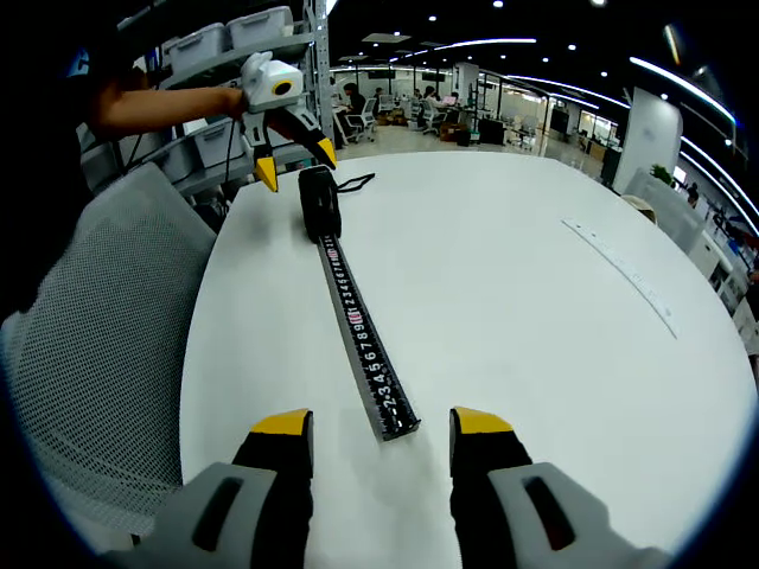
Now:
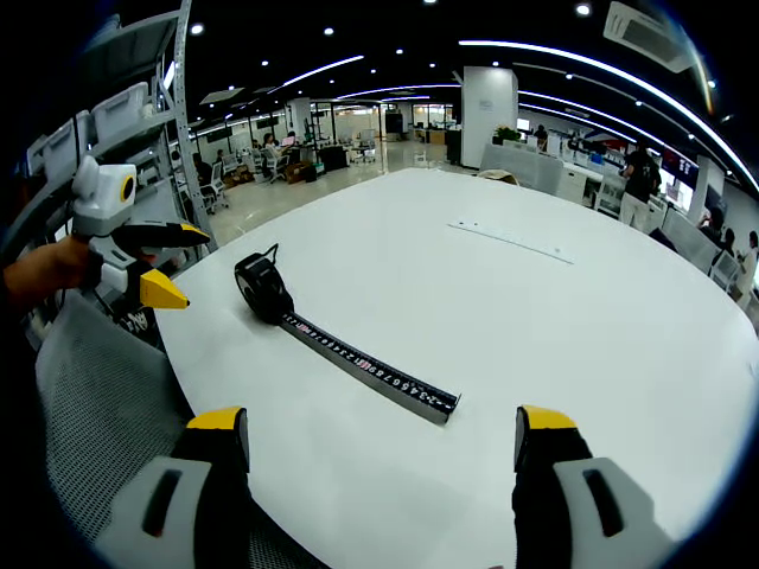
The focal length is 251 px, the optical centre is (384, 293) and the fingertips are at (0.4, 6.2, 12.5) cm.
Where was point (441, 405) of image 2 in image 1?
[394, 416]
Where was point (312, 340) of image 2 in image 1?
[330, 269]
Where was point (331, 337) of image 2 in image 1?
[350, 274]
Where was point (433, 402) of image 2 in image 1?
[388, 406]
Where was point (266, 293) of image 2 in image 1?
[312, 204]
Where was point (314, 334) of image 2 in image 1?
[337, 265]
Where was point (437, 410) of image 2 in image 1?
[382, 419]
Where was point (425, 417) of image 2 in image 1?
[369, 421]
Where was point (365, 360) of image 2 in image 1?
[360, 314]
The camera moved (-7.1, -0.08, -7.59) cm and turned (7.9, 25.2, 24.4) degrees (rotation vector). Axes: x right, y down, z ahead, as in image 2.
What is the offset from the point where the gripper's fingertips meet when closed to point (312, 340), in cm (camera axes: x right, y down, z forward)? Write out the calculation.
Match in image 1: (330, 269)
Lens distortion: small
Corrected for the turn = (330, 269) rotated by (-7.9, -25.2, -24.4) degrees = (197, 359)
Disparity in x = 197 - 312 = -115 px
Pixels from centre = 197 - 384 = -187 px
Depth = (focal length * move right - pixels from centre * move ahead) / disparity = (251 * (-7.1) - (-187) * (-7.59)) / (-115) = (-1782.1 - 1419.33) / (-115) = -3201.43 / (-115) = 27.8 cm
Right of the camera ~ -8.3 cm
Down from the camera ~ 5.5 cm
Offset = (right, down, depth) - fingertips = (-8.3, 5.5, 27.8) - (0.4, 6.2, 12.5) = (-8.7, -0.7, 15.3) cm
Is that point where the fingertips would close? no
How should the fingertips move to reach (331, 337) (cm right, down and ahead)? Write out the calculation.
Match in image 1: (350, 274)
Lens distortion: small
Corrected for the turn = (350, 274) rotated by (-7.9, -25.2, -24.4) degrees = (227, 353)
Disparity in x = 227 - 331 = -104 px
Pixels from centre = 227 - 384 = -157 px
Depth = (focal length * move right - pixels from centre * move ahead) / disparity = (251 * (-7.1) - (-157) * (-7.59)) / (-104) = (-1782.1 - 1191.63) / (-104) = -2973.73 / (-104) = 28.6 cm
Right of the camera ~ -6.2 cm
Down from the camera ~ 5.1 cm
Offset = (right, down, depth) - fingertips = (-6.2, 5.1, 28.6) - (0.4, 6.2, 12.5) = (-6.6, -1.1, 16.1) cm
Is that point where the fingertips would close? no
